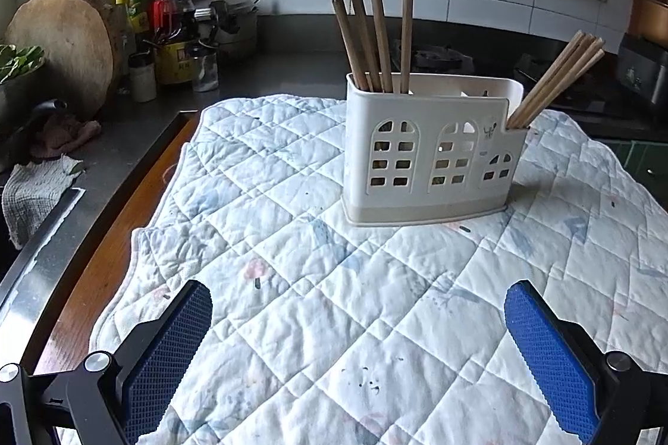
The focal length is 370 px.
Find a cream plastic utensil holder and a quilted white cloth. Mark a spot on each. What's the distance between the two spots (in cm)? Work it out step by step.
Cream plastic utensil holder: pixel (432, 154), depth: about 34.2 cm
Quilted white cloth: pixel (359, 385), depth: about 22.7 cm
Offset across the image: about 18.1 cm
Depth offset = 34.2 - 22.7 = 11.5 cm
Total distance = sqrt(offset across the image^2 + depth offset^2) = sqrt(18.1^2 + 11.5^2) = 21.4 cm
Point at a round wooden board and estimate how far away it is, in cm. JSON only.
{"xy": [62, 22], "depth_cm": 48.9}
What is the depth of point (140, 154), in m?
0.523
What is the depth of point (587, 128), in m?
0.792
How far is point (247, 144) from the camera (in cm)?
51.8
